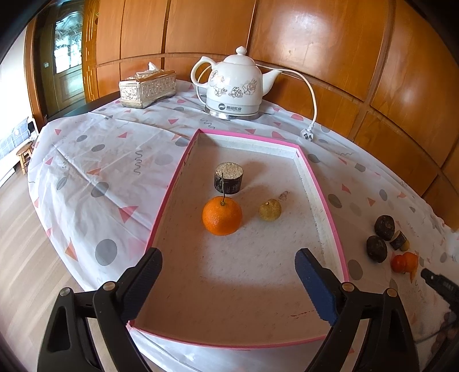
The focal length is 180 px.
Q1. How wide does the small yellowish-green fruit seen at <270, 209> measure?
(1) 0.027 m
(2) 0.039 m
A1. 1

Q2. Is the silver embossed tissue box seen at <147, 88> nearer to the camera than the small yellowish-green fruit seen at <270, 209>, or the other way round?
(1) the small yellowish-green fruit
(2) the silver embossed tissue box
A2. 1

